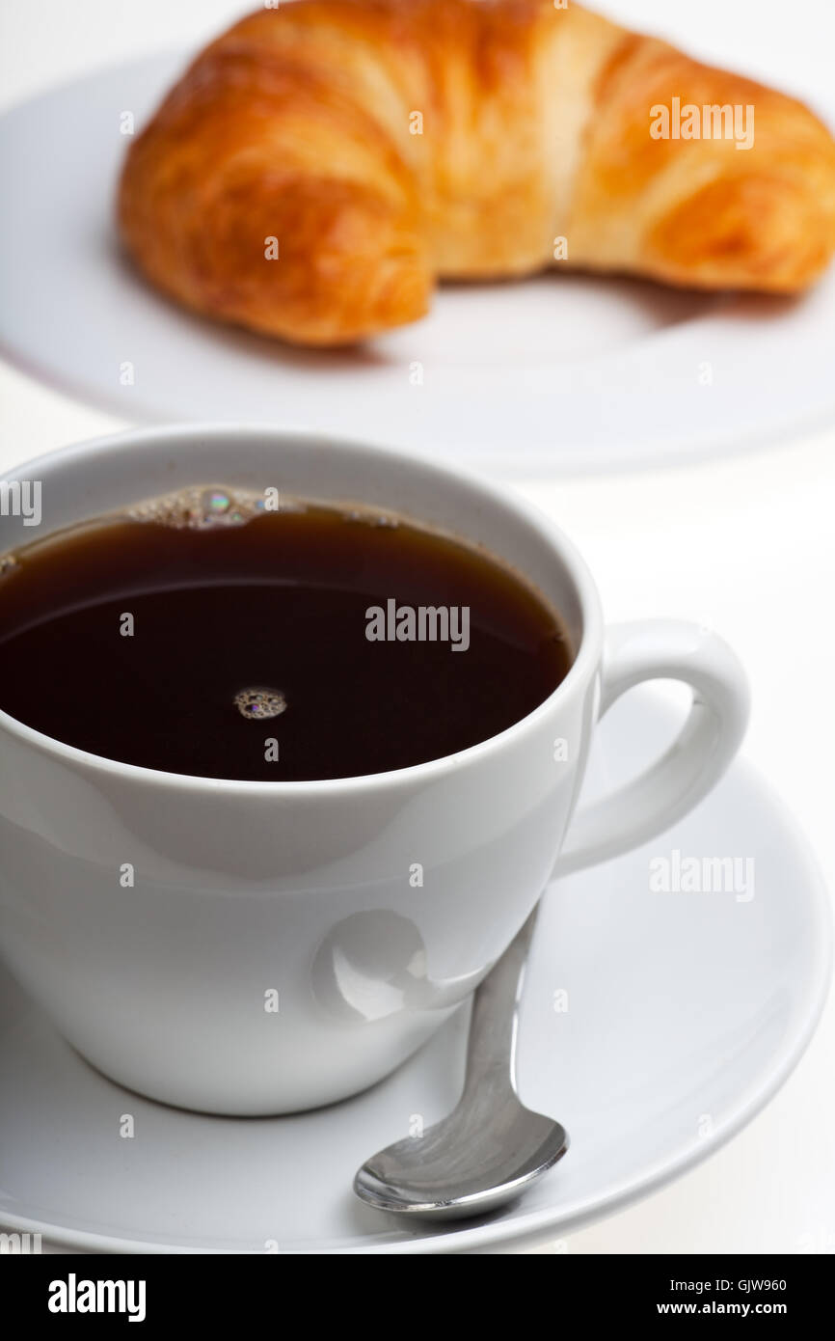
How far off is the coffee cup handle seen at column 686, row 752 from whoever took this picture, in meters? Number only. 0.350
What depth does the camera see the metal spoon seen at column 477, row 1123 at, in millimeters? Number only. 332
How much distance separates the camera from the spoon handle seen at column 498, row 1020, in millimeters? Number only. 348
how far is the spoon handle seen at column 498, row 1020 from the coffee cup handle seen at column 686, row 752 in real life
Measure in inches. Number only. 1.7
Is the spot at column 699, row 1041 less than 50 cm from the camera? yep
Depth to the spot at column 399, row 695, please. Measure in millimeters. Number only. 333
